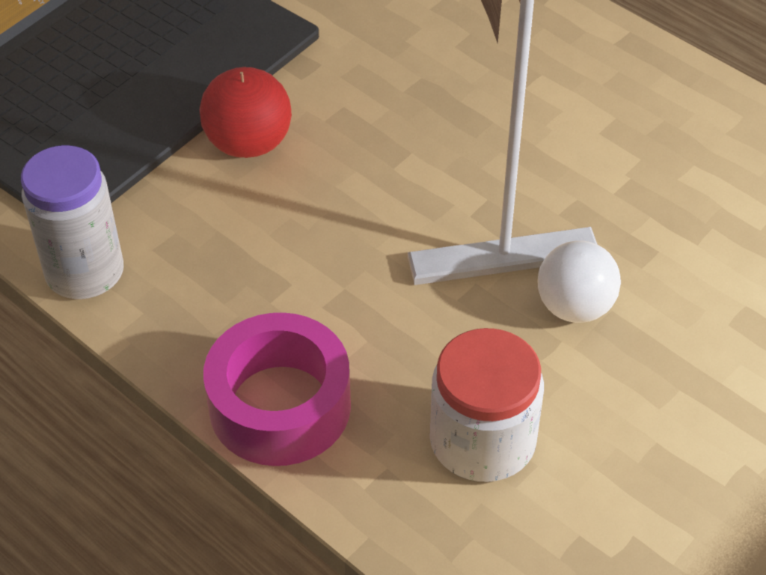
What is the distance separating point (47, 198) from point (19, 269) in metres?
0.137

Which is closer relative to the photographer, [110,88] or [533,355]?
[533,355]

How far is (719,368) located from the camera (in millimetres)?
1185

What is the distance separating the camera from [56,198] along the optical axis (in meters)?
1.138

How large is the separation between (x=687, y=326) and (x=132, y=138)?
1.705 ft

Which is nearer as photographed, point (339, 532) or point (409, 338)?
point (339, 532)

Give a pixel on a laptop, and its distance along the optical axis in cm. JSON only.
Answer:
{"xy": [126, 75], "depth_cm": 138.8}

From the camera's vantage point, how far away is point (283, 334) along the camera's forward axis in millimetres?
1154

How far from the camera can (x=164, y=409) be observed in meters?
1.163

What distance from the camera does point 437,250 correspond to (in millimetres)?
1250

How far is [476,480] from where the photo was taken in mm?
1112

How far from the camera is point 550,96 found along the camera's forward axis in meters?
1.385

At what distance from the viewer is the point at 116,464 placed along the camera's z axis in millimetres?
2088

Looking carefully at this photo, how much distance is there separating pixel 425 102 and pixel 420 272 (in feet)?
0.712

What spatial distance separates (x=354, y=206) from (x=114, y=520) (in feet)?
2.949

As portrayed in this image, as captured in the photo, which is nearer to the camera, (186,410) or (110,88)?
(186,410)

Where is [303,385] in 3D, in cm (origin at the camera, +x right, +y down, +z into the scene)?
(-6.3, 7.8, 117.6)

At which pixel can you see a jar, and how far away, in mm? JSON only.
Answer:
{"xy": [72, 221], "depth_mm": 1154}

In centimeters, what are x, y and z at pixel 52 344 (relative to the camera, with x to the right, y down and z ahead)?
(-49.7, 8.6, 222.3)
